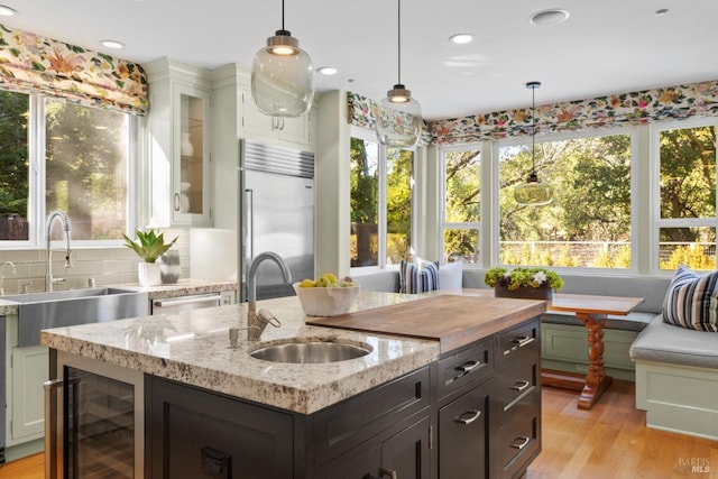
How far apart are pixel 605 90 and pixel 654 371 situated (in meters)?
2.62

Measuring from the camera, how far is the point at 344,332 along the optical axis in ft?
5.83

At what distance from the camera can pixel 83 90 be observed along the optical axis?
3527 mm

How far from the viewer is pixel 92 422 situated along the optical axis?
1.66 metres

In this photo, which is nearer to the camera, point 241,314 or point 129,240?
point 241,314

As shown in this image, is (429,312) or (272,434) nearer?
(272,434)

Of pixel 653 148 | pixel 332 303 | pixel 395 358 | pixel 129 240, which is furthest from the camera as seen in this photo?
pixel 653 148

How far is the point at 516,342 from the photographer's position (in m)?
2.32

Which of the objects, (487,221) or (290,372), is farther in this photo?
(487,221)

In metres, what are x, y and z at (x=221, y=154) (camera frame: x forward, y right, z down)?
(4.00, -1.08, -0.67)

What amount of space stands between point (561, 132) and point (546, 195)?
1120 millimetres

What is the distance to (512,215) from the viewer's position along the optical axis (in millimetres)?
5570

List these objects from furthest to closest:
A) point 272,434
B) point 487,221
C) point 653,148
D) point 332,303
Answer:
1. point 487,221
2. point 653,148
3. point 332,303
4. point 272,434

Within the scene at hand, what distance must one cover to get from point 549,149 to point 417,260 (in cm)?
181

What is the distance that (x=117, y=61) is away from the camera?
147 inches

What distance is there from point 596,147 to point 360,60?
2702mm

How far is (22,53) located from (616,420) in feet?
14.8

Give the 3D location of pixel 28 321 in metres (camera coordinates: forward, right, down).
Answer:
(2.76, -1.78, 0.44)

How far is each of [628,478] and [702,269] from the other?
107 inches

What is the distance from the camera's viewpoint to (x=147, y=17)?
3.03 meters

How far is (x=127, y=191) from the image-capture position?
398cm

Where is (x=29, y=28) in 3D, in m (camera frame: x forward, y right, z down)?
(3.18, -2.05, -1.31)

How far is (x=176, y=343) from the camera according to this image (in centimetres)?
158
